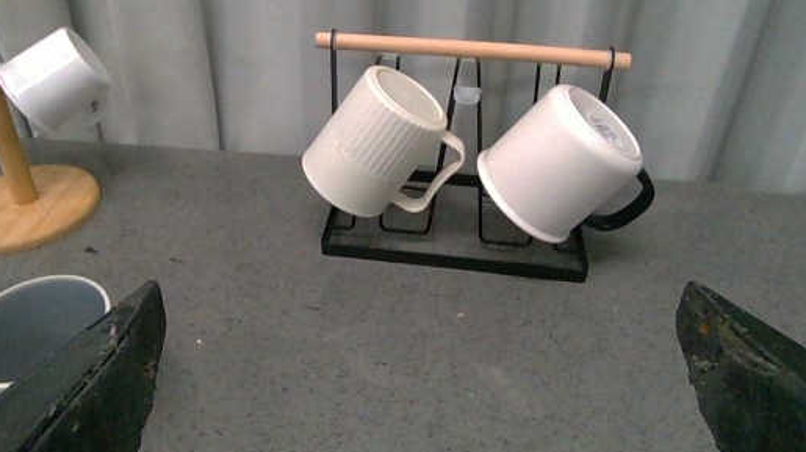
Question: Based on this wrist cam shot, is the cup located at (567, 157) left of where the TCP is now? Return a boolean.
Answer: False

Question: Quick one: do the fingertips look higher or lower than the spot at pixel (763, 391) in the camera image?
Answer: Higher

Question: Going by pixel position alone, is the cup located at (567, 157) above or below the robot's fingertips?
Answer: Above

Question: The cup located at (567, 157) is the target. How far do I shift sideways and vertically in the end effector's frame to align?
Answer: Right by 13.6 cm / down by 14.6 cm

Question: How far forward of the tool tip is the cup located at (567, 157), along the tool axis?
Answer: 29.9 cm

